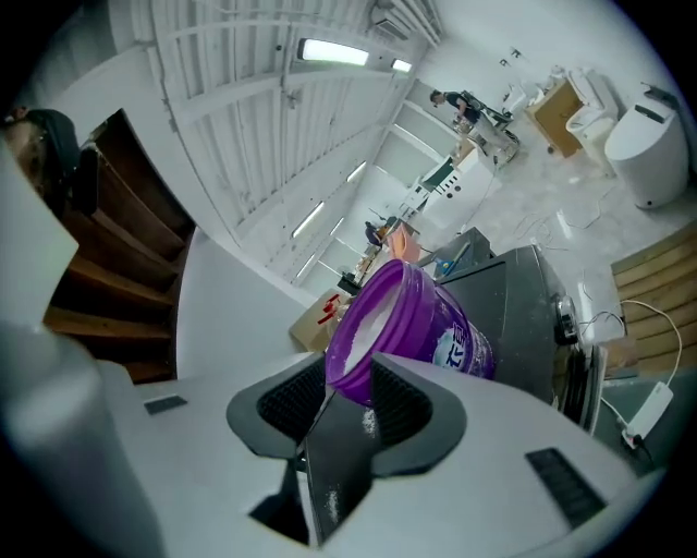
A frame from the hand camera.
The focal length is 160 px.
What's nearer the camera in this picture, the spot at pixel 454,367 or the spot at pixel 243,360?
the spot at pixel 454,367

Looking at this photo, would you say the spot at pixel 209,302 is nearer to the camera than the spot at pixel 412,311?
no

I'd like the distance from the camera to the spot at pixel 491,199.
202.8 cm

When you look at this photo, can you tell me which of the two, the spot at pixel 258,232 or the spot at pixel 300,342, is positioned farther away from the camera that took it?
the spot at pixel 258,232

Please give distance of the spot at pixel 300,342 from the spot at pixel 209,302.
87.1 cm

